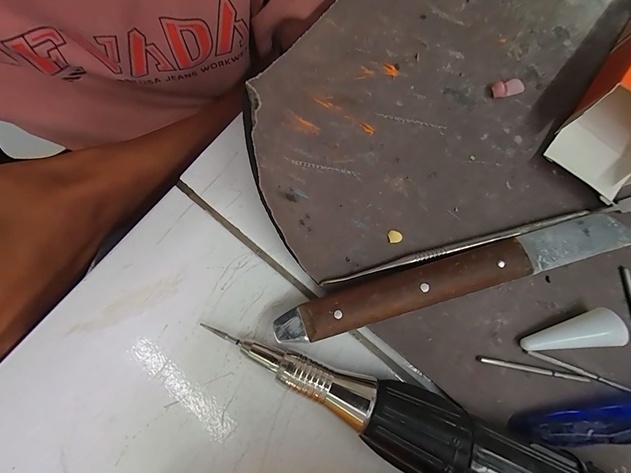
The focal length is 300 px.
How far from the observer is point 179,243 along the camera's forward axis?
13.0cm

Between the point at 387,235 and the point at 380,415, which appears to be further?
the point at 387,235

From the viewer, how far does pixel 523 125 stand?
0.450 ft

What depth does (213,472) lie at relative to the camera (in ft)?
0.380

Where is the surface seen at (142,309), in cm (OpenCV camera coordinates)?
(-7.2, 3.0, 12.5)

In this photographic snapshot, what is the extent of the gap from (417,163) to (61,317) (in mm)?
164

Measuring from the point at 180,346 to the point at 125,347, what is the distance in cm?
2.2

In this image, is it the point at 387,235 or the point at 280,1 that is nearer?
the point at 387,235

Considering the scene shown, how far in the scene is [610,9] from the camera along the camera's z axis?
15.2 cm

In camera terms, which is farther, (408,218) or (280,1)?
(280,1)

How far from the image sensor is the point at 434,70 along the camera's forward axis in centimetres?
14.2

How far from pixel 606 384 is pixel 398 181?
0.117 metres

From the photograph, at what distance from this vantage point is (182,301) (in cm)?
12.6

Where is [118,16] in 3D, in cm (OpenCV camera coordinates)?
(-11.9, -13.2, 18.0)

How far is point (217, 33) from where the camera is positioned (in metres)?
0.217

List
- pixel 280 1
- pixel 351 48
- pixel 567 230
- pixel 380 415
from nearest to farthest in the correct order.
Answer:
pixel 380 415, pixel 567 230, pixel 351 48, pixel 280 1

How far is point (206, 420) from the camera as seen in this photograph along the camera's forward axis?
11.8 centimetres

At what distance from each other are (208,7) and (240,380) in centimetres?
22.8

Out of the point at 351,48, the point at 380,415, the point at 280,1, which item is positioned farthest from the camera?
the point at 280,1

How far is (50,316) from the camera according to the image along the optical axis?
123 millimetres

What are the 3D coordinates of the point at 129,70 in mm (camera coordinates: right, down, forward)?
(-137, -123, 221)

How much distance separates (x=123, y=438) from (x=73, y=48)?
0.785 ft

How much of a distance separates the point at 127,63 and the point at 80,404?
21.7 centimetres
